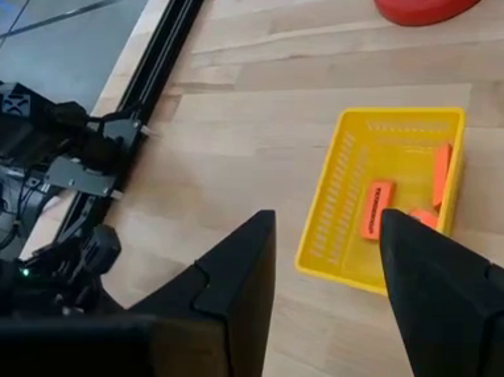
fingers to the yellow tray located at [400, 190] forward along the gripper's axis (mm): 262
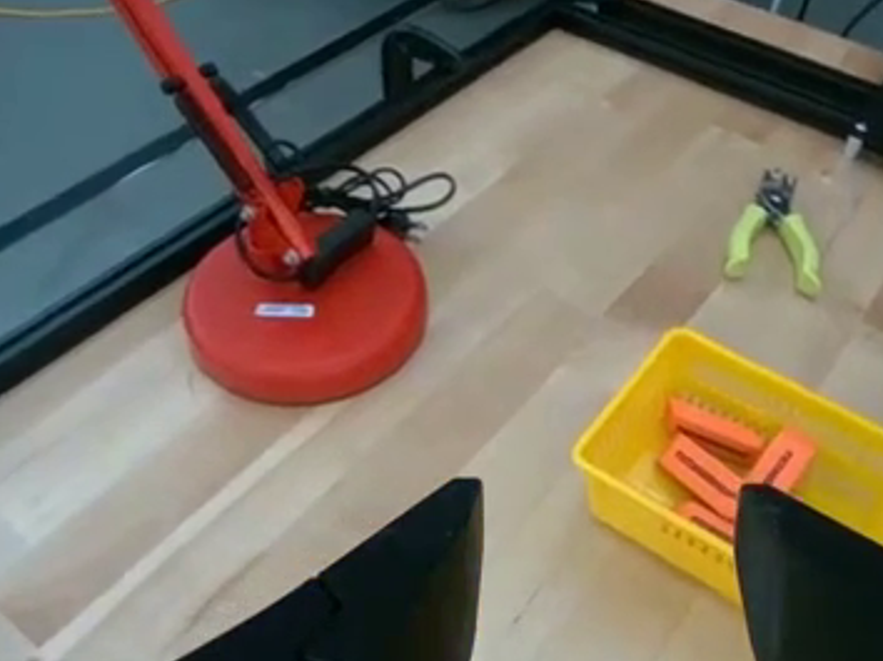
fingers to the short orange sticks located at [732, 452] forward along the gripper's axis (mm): 318
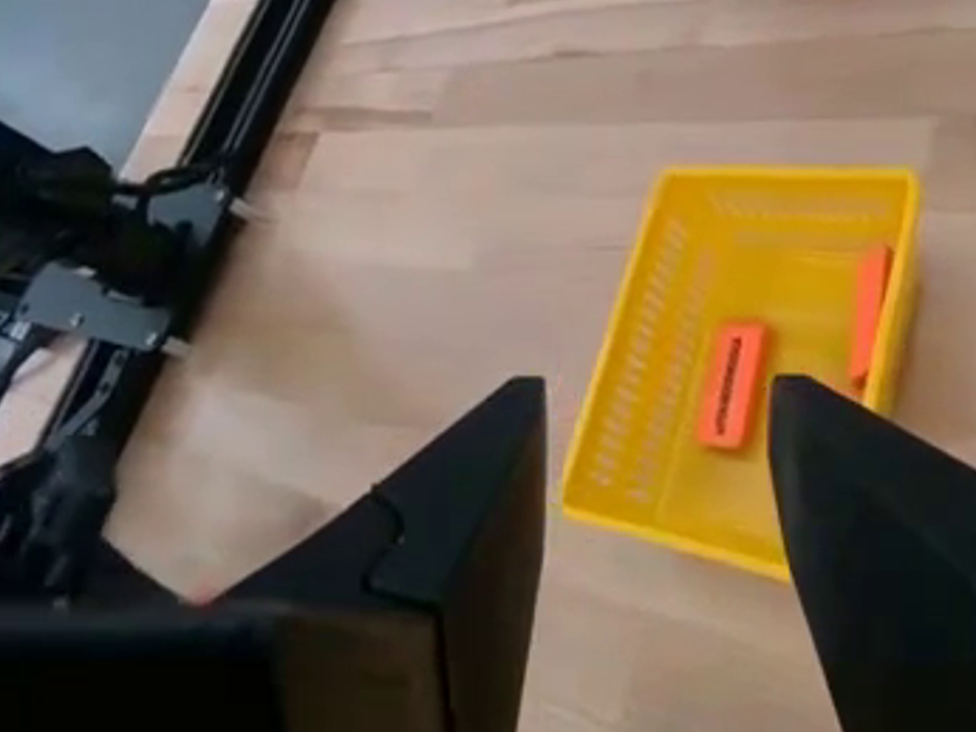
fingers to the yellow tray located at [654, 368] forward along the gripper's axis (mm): 258
